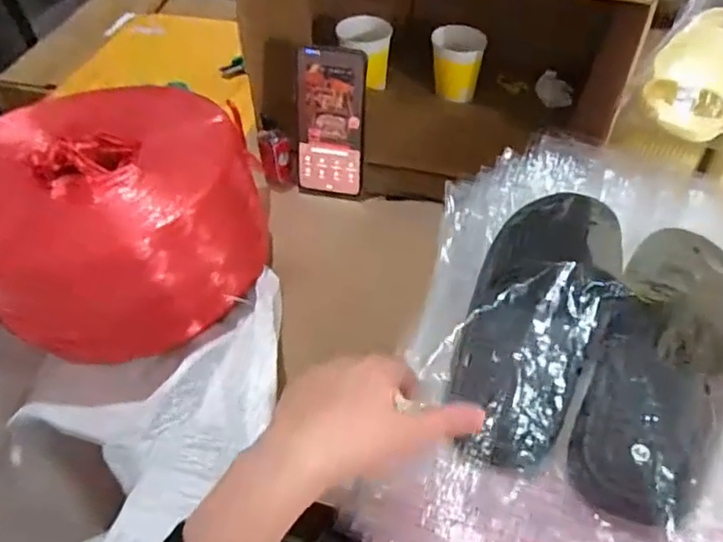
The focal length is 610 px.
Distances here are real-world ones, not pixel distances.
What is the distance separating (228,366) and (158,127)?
0.24 metres

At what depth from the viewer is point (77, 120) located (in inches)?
25.36

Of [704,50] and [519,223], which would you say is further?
[704,50]

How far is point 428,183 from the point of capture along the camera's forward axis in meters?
0.77

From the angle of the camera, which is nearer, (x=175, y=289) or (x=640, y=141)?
(x=175, y=289)

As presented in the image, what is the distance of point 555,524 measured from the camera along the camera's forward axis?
1.341ft

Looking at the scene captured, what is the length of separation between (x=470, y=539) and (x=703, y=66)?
0.56 meters

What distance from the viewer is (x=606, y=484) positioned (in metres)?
0.42

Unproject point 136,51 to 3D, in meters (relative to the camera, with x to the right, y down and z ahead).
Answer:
(-0.340, -0.344, 0.994)

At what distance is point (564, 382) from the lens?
0.43m

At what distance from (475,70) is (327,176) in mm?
264

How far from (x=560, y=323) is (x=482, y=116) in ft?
1.46

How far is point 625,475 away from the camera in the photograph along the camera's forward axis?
41.5 cm

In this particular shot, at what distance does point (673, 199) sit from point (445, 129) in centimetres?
30.8

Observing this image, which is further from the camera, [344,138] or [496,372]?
[344,138]

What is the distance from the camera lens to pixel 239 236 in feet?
1.95

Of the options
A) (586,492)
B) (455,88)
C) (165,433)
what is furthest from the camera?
(455,88)

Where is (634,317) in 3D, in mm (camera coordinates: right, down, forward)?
(213, 35, 443)

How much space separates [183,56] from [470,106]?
0.51 meters

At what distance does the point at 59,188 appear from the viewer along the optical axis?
0.55 m

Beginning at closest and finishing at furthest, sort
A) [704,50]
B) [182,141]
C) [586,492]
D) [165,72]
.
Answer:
1. [586,492]
2. [182,141]
3. [704,50]
4. [165,72]

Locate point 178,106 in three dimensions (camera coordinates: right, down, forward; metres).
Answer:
(-0.168, -0.157, 0.603)

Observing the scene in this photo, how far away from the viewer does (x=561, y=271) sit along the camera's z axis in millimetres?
472
